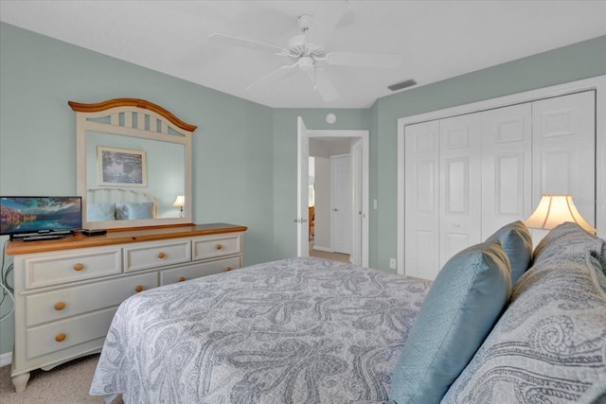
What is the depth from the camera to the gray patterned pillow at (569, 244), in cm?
102.8
